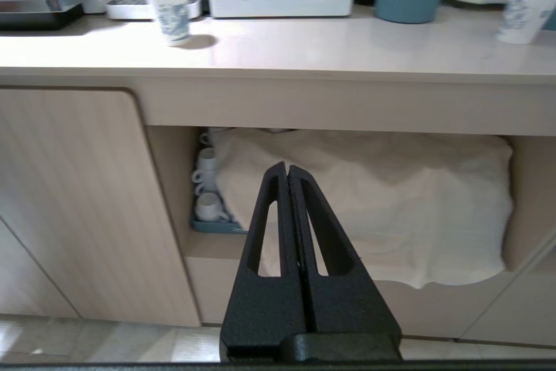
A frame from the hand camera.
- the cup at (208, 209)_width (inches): 3
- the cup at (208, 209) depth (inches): 34
